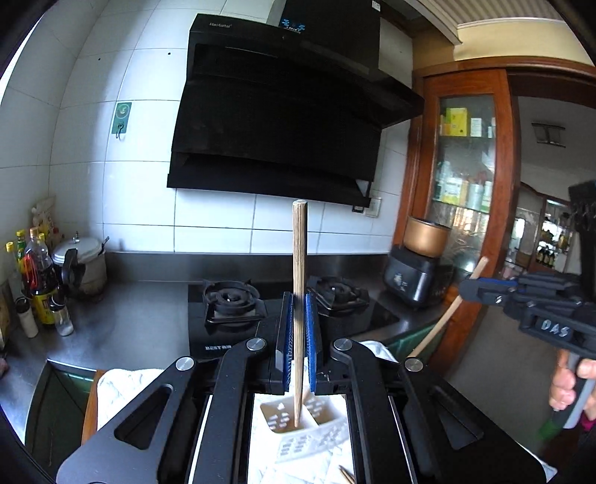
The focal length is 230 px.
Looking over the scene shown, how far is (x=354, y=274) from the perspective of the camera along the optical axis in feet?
4.039

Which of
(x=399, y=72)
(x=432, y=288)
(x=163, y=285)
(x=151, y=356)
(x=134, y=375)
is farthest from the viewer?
(x=399, y=72)

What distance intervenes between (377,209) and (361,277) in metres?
0.386

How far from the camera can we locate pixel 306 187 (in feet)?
3.060

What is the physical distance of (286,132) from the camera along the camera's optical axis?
80.3 cm

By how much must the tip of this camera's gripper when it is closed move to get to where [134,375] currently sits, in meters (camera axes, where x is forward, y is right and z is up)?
(0.205, -0.360, -0.256)

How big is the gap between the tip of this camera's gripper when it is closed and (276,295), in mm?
782

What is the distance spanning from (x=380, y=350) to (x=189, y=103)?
3.285 ft

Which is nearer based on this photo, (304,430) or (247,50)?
(304,430)

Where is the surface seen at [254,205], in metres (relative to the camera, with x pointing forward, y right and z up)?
(0.930, -0.192, 0.146)

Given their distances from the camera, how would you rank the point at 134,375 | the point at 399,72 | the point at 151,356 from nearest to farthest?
the point at 134,375, the point at 151,356, the point at 399,72

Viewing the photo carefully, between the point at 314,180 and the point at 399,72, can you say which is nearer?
the point at 314,180

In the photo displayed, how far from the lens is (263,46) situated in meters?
0.496

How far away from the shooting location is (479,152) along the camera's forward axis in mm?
843

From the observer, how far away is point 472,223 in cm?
91.9

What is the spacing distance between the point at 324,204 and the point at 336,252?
266mm

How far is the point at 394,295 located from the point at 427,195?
0.587 meters

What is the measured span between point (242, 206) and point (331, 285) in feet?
1.610

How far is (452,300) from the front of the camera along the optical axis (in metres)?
0.955

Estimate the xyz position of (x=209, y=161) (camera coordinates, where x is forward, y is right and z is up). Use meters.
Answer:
(0.752, -0.330, 0.290)

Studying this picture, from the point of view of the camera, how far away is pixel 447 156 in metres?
1.030

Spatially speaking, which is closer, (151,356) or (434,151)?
(151,356)

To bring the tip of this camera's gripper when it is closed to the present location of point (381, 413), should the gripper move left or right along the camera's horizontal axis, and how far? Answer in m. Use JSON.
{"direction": "right", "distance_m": 0.021}

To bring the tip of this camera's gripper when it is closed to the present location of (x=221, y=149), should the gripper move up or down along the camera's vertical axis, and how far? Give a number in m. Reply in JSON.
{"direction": "up", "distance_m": 0.355}

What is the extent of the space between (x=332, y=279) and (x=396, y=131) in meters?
0.906

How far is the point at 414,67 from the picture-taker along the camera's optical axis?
103.0cm

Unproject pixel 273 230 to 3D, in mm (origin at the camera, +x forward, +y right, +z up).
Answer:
(997, -116, 47)
